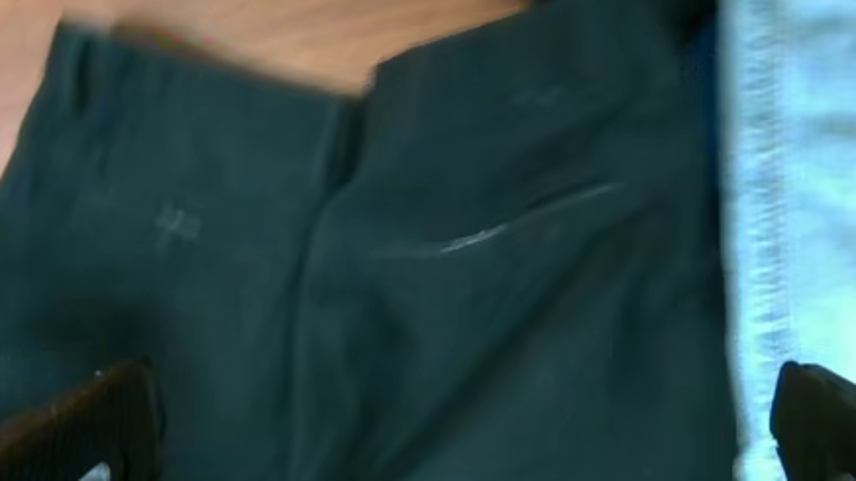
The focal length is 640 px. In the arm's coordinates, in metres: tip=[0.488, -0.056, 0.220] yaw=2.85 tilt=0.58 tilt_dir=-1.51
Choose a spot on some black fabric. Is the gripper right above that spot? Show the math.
Black fabric: at (401, 269)
Spot straight below the gripper: (581, 279)
Offset right in the picture ≈ -0.096 m
Offset up in the picture ≈ 0.001 m
Picture right, in the arm's axes = (cos(yaw), sin(yaw)) = (cos(2.85), sin(2.85)) = (-0.958, 0.287)
Picture up, in the arm's axes = (-sin(yaw), cos(yaw)) = (-0.287, -0.958)
Move = offset right × picture right + offset up × picture up = -0.096 × (-0.958, 0.287) + 0.001 × (-0.287, -0.958) = (0.092, -0.029) m
Goal = tip + move = (0.488, -0.056) + (0.092, -0.029) = (0.580, -0.085) m
Distance to move = √(0.092² + (-0.029)²) = 0.096 m
Lined up (within 0.02 m)? 0.096 ≥ 0.02, so no
